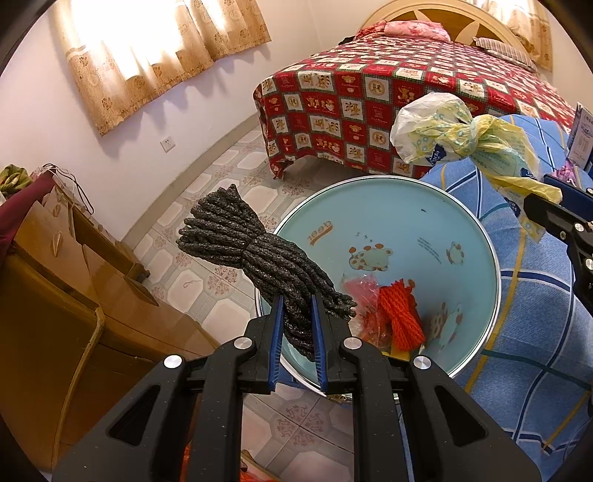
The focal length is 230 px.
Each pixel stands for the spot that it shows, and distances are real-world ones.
How far would I have to move to get from the spot at (379, 337) to the spot at (165, 177) in a straight line? Answer in a sentence.
Answer:
In the real scene, the spot at (379, 337) and the spot at (165, 177) are separated by 156.2 centimeters, point to point.
How far would I have to move to get from the spot at (108, 235) to the spot at (339, 113) in a straight line? Answer in a sentence.
Answer:
In the real scene, the spot at (108, 235) and the spot at (339, 113) are separated by 127.5 centimeters, point to point.
How far would I have to move to get from the spot at (134, 336) to the spot at (248, 103) in a straight line? Answer in a sentence.
Answer:
In the real scene, the spot at (134, 336) and the spot at (248, 103) are separated by 190.7 centimeters, point to point.
Report the depth value at the spot at (248, 103). Answer in a sentence.
Answer:
Relative to the camera, the spot at (248, 103) sits at a depth of 163.6 centimeters.
So how far away from us is the spot at (134, 336) in this picture? Answer in a sentence.
Answer:
The spot at (134, 336) has a depth from the camera of 27.9 centimeters.
